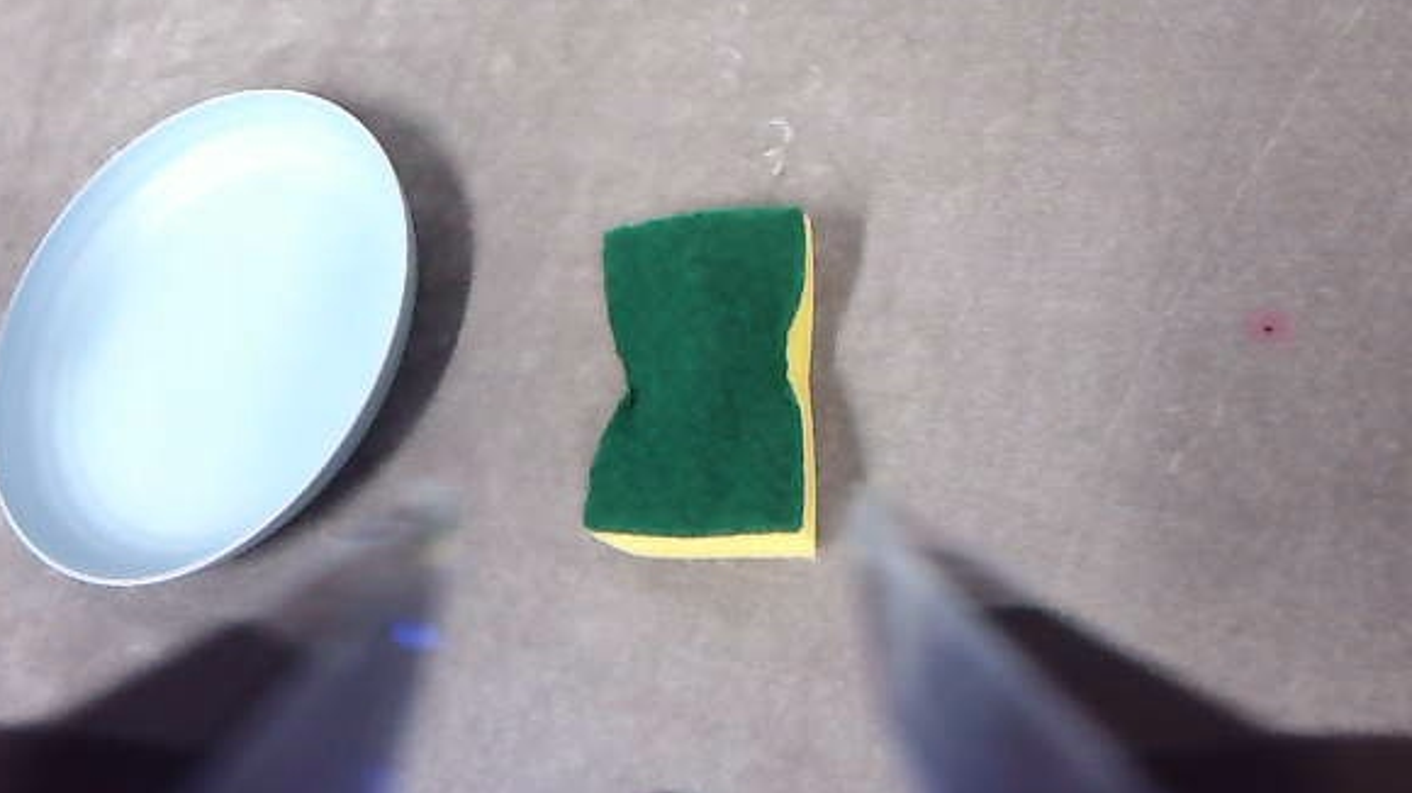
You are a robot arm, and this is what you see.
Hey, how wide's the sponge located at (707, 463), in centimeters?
5.5 centimeters.
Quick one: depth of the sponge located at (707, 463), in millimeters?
309 millimeters.
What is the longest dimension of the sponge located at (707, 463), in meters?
0.102 meters.
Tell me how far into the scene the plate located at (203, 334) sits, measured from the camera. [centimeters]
44.0 centimeters.
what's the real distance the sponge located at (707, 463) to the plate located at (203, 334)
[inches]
9.4 inches.
